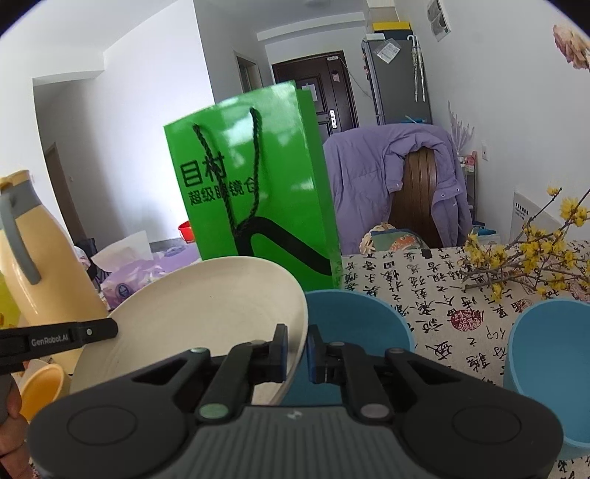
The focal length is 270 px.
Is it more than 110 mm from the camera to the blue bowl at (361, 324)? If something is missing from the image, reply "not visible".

Yes.

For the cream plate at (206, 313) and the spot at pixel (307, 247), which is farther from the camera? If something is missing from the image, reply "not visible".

spot at pixel (307, 247)

